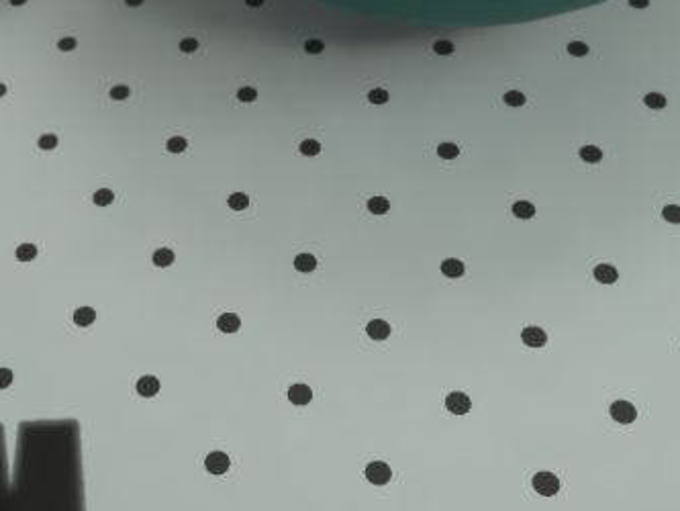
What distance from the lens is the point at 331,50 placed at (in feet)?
0.961

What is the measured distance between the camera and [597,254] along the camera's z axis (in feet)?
0.866

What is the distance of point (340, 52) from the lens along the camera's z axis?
0.960 feet

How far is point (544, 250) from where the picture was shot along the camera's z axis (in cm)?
26.4

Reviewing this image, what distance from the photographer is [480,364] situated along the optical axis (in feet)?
0.818

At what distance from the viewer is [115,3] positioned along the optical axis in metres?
0.301
